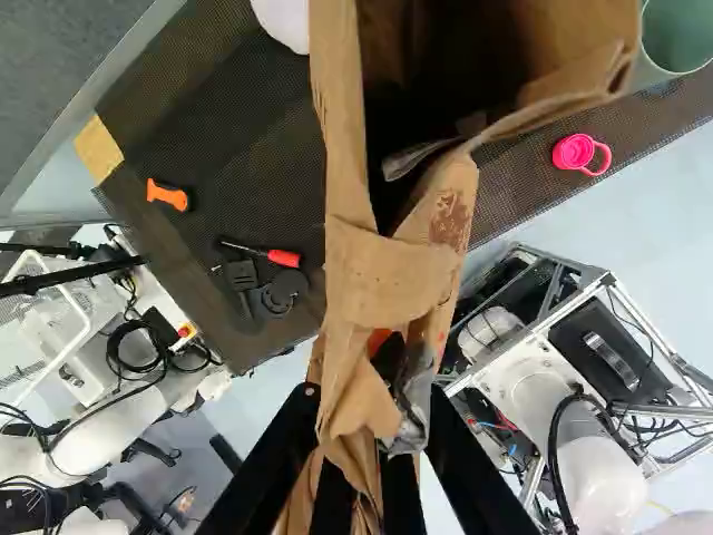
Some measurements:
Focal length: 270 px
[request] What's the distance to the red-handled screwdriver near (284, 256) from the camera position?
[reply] Somewhere near 50.5cm.
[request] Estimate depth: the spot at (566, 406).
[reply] Looks like 48.7cm.
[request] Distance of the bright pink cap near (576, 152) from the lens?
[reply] The bright pink cap near (576, 152) sits about 39.9cm away.
